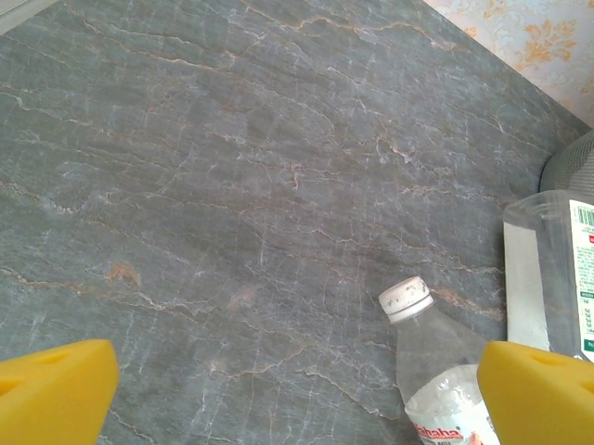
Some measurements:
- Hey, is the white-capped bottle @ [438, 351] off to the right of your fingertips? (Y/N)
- Y
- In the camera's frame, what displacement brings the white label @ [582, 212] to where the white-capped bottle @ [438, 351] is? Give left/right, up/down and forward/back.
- 12.9cm to the left, 8.4cm down, 5.5cm back
